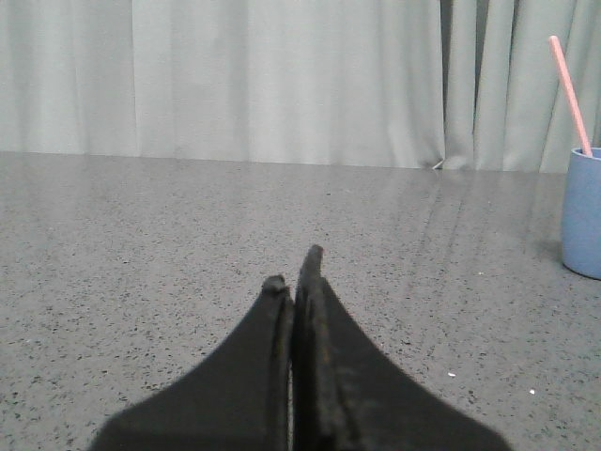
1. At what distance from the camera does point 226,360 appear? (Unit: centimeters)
Maybe 7.2 centimeters.
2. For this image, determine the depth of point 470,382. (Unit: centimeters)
I'd say 26.5 centimeters.
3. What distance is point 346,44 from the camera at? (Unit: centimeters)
Around 73.9 centimeters.
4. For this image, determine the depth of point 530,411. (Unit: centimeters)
Depth: 24.5 centimeters.
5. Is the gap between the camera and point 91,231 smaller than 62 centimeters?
yes
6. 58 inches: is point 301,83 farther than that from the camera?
no
